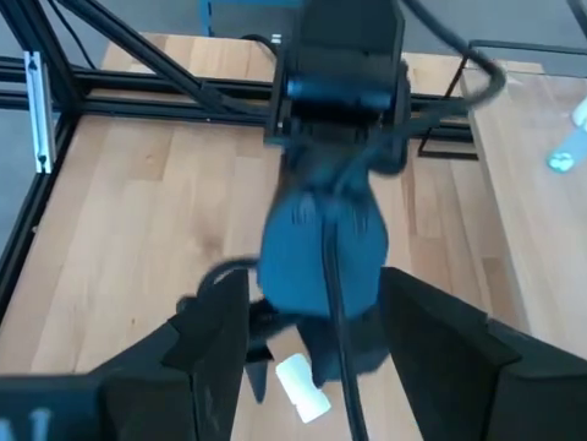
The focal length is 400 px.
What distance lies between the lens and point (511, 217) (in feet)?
1.205

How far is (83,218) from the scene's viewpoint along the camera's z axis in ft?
1.624

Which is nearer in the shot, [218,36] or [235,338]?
[235,338]

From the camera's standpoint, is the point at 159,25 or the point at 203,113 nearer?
the point at 203,113

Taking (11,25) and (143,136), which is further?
(143,136)

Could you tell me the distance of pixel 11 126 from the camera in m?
1.531

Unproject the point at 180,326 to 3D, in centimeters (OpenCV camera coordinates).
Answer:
(-2.0, 1.9, 6.9)

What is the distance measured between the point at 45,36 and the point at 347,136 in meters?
0.455

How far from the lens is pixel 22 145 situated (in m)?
1.497

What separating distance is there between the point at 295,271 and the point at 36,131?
491 millimetres

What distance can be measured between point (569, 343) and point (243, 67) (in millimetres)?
570

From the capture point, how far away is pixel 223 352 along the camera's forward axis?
0.070 meters

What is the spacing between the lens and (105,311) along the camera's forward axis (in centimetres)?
44.1

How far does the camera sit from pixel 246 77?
634 millimetres

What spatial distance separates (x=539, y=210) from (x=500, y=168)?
0.176 ft

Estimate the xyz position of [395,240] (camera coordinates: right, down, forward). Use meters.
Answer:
(0.132, 0.026, 0.514)

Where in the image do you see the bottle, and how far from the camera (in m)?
[302,386], 0.407 m

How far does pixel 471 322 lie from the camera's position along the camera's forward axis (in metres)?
0.072
